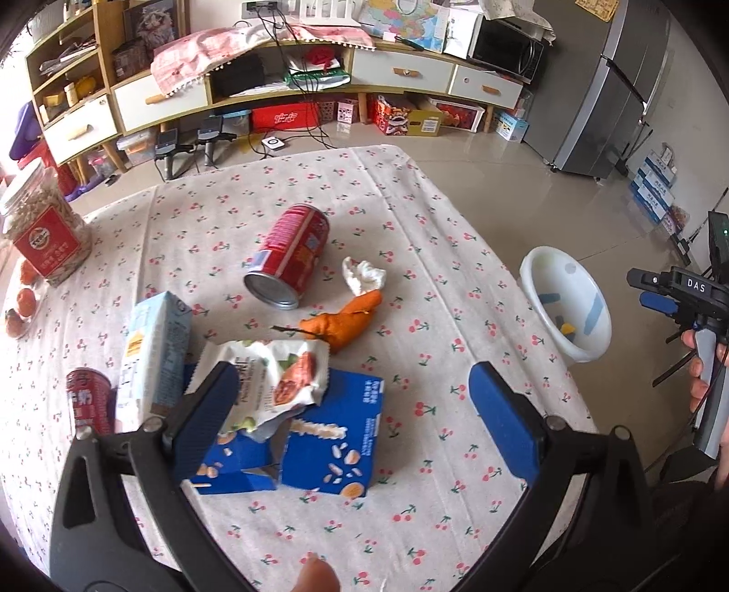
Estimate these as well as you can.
1. Estimate depth: the tabletop near 438,255. [cm] No need to be exact.
About 29 centimeters
2. Which has the larger distance to the camera, the tipped red can near 292,255 or the white bin near 570,310?
The white bin
3. Which is nearest the camera out of the torn snack wrapper near 274,383 and the crumpled tissue near 365,276?
The torn snack wrapper
4. How far from the camera would you say the orange peel near 342,321 is in cm? No need to be exact.
About 22 centimeters
5. Estimate the distance from the camera to the flattened blue box near 328,437. [cm] No need to be exact.
About 17 centimeters
